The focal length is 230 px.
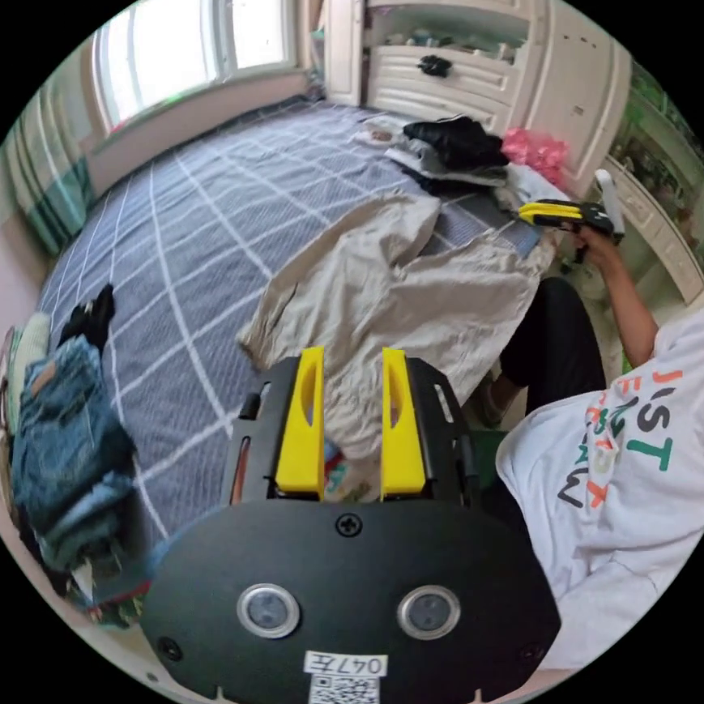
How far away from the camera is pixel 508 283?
392 mm

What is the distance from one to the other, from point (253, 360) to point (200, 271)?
0.257 meters

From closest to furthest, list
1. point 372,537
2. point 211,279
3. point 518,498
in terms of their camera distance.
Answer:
point 372,537, point 518,498, point 211,279

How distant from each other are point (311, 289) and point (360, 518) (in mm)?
338

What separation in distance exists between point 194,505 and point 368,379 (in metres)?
0.285

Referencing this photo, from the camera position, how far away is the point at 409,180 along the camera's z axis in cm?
55.0

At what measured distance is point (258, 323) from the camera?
1.039 ft

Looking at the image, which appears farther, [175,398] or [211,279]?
[211,279]

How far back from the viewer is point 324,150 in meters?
0.640

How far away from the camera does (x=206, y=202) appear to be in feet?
1.632

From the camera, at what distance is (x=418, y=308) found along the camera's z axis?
1.086ft

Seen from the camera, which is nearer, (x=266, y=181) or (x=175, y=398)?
(x=175, y=398)

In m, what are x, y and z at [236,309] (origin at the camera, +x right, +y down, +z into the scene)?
(-0.190, -0.070, 0.346)

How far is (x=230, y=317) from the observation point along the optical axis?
0.338 m

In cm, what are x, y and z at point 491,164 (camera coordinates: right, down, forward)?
(37.8, -50.8, 42.1)

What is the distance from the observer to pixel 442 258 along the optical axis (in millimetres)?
399

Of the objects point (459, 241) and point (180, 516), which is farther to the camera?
point (459, 241)

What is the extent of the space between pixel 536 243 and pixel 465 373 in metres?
0.522

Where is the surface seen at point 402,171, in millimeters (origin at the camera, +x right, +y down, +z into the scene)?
(156, -564, 571)

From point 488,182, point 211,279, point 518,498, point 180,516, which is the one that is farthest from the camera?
point 488,182

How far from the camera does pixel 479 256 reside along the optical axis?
0.421 m

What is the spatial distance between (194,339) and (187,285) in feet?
0.451

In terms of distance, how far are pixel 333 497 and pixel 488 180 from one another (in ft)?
2.684
